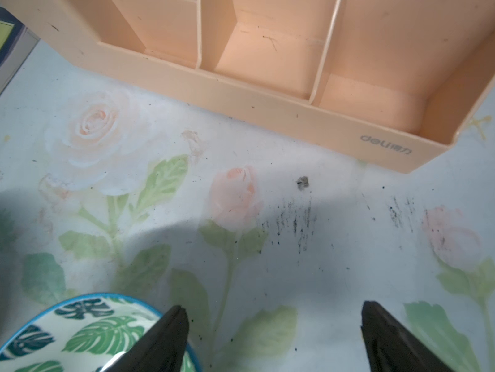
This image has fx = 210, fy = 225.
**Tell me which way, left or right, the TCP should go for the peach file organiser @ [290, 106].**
Right

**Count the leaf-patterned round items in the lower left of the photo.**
There is one leaf-patterned round item.

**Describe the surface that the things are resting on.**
a pale floral-patterned surface

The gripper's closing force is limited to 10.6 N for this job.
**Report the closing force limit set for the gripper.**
The closing force limit is 10.6 N.

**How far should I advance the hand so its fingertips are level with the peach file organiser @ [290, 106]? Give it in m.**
About 0.083m

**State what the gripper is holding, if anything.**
nothing

